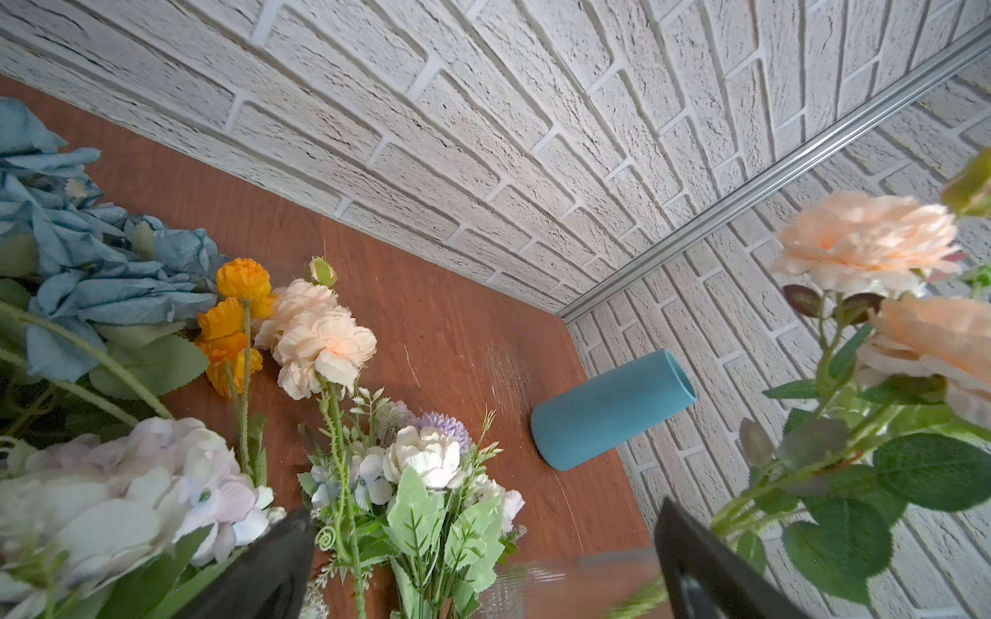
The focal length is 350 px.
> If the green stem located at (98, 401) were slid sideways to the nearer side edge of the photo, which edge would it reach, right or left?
left
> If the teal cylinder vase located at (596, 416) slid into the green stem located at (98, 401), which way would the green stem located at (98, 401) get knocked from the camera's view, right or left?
left
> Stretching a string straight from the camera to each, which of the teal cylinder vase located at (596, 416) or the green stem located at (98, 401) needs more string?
the teal cylinder vase
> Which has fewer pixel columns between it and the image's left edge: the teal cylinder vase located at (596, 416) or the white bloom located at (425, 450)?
the white bloom
